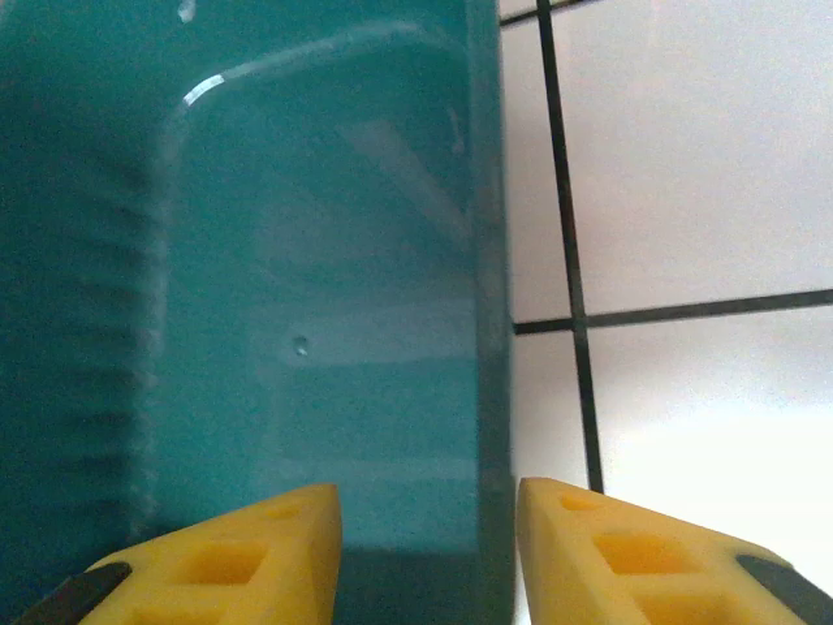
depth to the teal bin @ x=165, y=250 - 21 centimetres
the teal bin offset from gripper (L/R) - left by 11 centimetres
